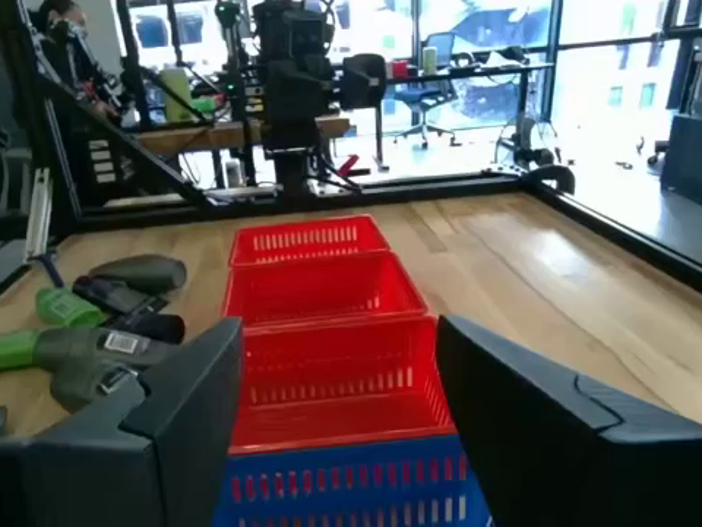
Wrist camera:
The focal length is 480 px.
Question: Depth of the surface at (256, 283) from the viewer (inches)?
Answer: 17.3 inches.

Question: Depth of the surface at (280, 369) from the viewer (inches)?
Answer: 13.4 inches.

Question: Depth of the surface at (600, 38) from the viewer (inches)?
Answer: 135.8 inches.

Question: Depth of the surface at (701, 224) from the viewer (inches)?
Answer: 112.0 inches.

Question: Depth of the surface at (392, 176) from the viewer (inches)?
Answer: 33.1 inches.

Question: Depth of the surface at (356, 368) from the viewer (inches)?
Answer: 13.9 inches.

